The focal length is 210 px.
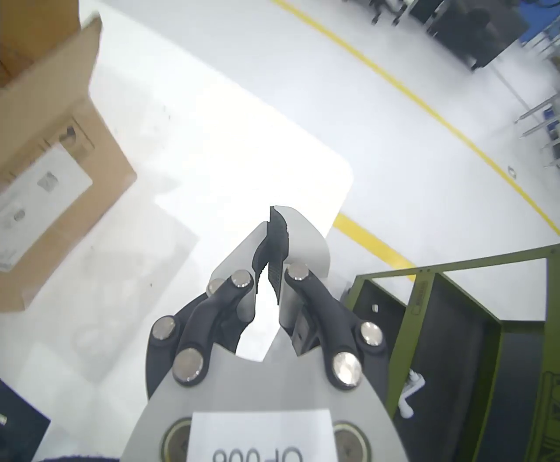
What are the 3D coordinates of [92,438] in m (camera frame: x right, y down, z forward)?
(-0.217, 0.260, 0.227)

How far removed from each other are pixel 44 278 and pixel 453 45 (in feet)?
12.297

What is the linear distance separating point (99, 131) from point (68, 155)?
0.135ft

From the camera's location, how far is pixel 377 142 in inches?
55.11

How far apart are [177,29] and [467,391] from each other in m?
2.229

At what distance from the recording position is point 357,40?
5.610ft

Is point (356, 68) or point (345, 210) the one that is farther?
point (356, 68)

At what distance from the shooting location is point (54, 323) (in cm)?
25.3

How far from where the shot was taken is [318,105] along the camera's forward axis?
1357 millimetres

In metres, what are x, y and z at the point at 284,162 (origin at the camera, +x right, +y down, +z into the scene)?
(0.025, -0.121, 0.406)

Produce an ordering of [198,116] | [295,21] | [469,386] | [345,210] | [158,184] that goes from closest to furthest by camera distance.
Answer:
1. [158,184]
2. [198,116]
3. [469,386]
4. [345,210]
5. [295,21]

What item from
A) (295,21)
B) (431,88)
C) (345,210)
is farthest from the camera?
(431,88)

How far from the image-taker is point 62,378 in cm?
23.8

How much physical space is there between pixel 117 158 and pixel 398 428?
32.68 inches

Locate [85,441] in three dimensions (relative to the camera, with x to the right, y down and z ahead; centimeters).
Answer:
(-22.5, 26.4, 22.4)

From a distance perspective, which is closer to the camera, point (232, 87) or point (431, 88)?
point (232, 87)

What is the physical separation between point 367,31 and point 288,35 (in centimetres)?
91.5

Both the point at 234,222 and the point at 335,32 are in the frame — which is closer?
the point at 234,222

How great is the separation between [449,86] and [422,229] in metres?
1.766

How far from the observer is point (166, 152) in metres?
0.356

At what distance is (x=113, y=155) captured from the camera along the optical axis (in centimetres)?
25.6

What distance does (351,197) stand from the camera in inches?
47.64

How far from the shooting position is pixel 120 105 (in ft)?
1.188
